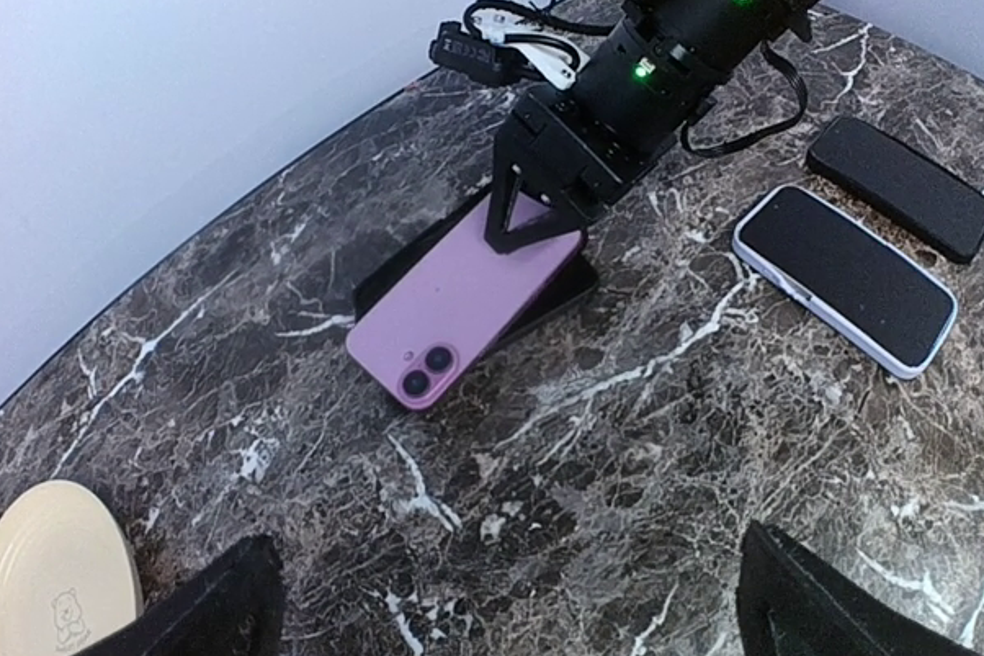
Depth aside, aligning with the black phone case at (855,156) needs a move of 26.3 cm right and 2.3 cm up.
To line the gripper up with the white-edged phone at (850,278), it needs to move 21.2 cm right.
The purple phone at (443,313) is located 22.6 cm from the end effector's fingertips.
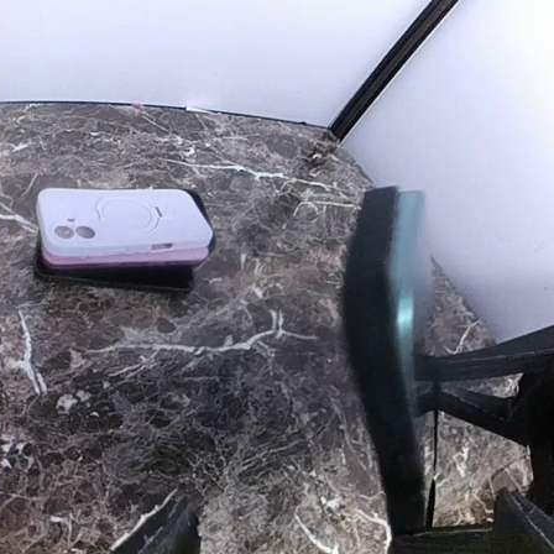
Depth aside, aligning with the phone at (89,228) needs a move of 19.4 cm left and 2.0 cm up.
